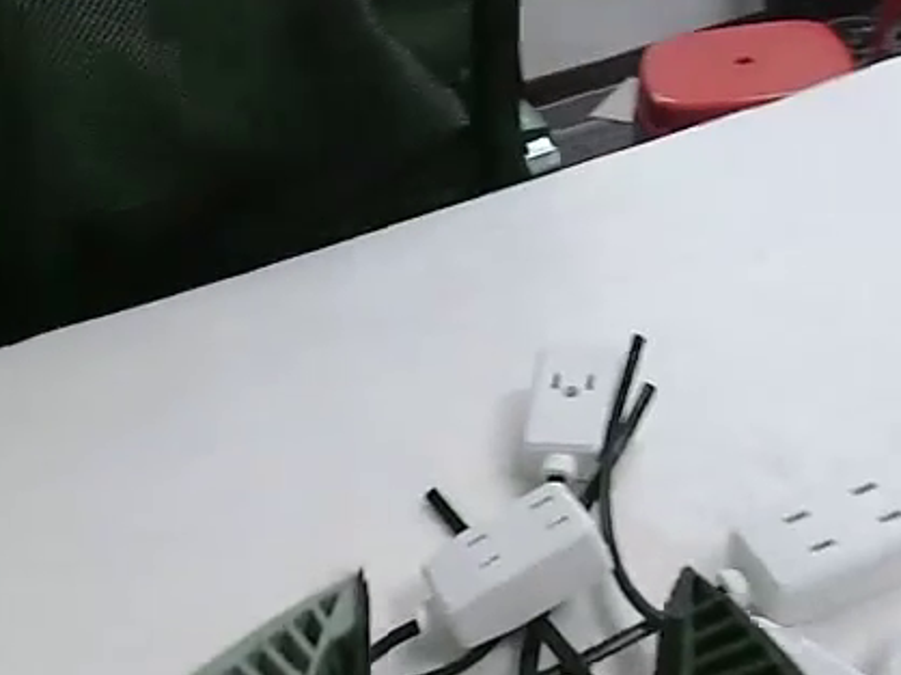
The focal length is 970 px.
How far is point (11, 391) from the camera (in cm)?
41.2
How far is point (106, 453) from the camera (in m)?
0.366
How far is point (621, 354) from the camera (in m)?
0.323
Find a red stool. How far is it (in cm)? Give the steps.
Location: (746, 65)
Opposite edges: (637, 95), (836, 32)
Apparent size = sqrt((836 - 637)^2 + (95 - 32)^2) = 209 px
Physical size ≈ 28.8 cm
Depth = focal length * physical size / apparent size = 970 * 28.8 / 209 = 133.7 cm
